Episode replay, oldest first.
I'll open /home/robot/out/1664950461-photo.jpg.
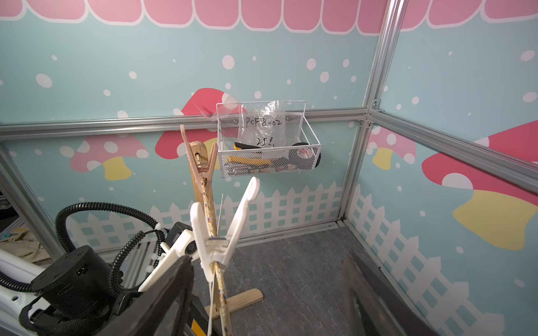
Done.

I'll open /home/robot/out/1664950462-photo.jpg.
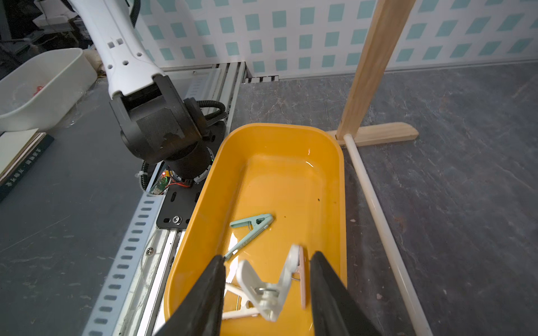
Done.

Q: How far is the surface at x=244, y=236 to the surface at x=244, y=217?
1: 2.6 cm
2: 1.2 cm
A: 1
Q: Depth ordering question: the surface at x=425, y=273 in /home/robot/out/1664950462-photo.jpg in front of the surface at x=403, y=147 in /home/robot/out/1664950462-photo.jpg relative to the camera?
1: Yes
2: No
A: 1
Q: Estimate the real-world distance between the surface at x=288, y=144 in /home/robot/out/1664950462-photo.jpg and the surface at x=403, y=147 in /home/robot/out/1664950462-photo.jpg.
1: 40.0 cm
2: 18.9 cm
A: 2
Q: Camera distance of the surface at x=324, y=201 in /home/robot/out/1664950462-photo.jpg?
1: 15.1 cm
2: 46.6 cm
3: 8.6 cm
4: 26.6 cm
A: 4
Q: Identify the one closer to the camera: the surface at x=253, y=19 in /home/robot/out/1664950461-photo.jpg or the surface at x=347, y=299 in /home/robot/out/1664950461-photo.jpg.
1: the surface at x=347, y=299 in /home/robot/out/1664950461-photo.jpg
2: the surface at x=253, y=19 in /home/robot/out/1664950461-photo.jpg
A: 1
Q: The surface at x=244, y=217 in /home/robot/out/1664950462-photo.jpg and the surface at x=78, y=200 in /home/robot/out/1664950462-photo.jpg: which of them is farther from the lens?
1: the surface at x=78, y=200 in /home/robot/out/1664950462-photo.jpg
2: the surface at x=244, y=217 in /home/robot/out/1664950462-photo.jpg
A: 1
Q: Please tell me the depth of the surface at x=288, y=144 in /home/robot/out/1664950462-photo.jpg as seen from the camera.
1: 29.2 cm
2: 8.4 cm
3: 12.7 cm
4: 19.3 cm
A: 1
